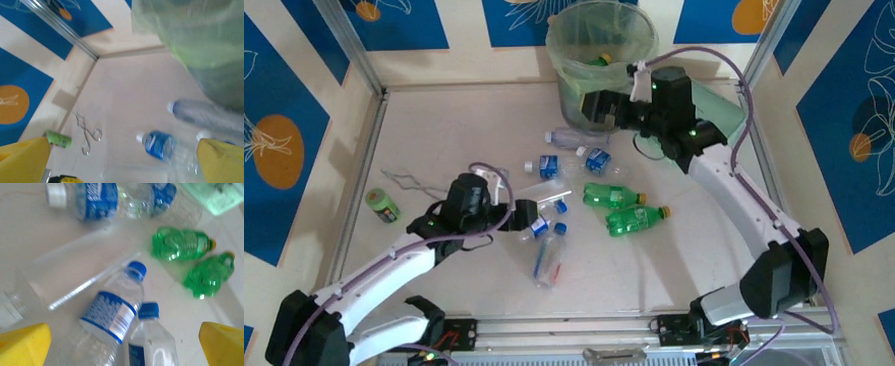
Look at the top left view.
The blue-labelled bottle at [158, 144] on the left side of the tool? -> no
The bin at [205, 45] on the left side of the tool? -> no
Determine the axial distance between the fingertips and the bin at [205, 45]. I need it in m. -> That'd be 0.096 m.
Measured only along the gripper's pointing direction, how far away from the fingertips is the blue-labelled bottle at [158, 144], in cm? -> About 17.5 cm.
